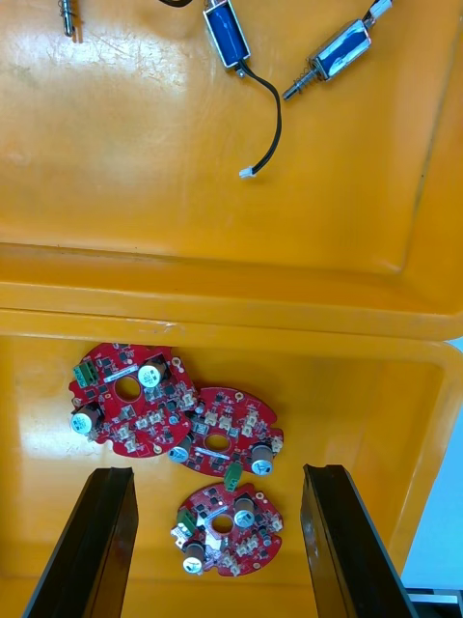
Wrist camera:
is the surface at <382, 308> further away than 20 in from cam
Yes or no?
No
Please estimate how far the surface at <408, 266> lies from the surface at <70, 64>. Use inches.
9.6 in
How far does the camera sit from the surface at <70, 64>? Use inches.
8.5 in
